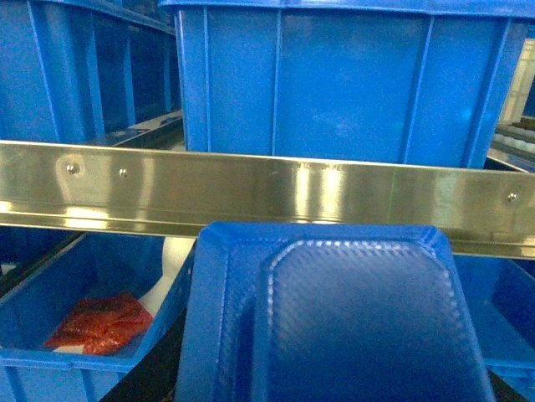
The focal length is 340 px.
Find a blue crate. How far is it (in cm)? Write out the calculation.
Pixel: (361, 79)
Endpoints: (180, 83), (508, 83)
Span in pixels = 508 − 180 = 328 px
Real span ≈ 30.8 cm
Distance from the camera = focal length × real span ÷ span in pixels = 340 × 30.8 ÷ 328 = 31.9 cm
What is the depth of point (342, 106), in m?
0.32
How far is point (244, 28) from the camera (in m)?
0.30
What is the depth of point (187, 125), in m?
0.34
